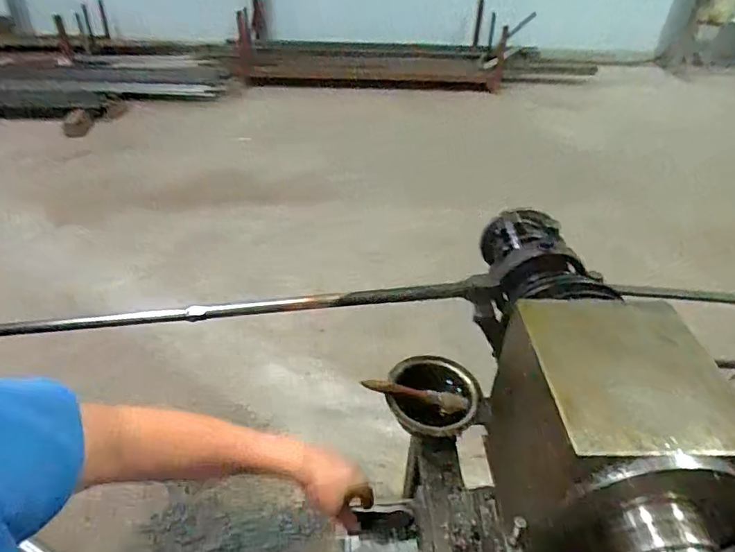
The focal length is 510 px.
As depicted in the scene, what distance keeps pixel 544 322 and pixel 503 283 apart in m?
0.154

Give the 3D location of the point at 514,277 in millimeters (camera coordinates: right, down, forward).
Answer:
(180, 1, 626)

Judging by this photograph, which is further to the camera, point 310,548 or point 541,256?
point 310,548

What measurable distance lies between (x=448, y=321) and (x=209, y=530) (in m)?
0.887

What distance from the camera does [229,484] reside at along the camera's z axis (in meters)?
1.389

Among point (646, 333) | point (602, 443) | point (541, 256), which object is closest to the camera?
point (602, 443)

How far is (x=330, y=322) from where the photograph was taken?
5.644ft

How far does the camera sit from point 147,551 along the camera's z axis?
1.243 m

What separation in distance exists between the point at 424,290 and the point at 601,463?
0.973 feet

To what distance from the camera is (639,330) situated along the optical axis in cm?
46.6

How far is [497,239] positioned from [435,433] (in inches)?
10.64

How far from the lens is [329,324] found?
1724mm

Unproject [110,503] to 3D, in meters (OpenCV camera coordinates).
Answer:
(-0.659, 0.584, 1.307)

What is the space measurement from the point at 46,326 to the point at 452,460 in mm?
553

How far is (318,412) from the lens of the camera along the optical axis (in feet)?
5.346

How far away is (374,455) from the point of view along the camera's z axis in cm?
156.2

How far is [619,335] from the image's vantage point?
18.28 inches

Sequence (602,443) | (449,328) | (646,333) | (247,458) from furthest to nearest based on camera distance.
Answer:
(449,328) > (247,458) > (646,333) > (602,443)

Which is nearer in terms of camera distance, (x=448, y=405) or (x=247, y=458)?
(x=247, y=458)

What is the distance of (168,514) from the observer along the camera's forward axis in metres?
1.314

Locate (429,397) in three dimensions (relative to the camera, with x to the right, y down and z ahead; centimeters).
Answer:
(8.7, 17.0, 71.8)

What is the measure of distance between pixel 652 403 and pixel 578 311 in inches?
4.12

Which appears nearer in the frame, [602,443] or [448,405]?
[602,443]
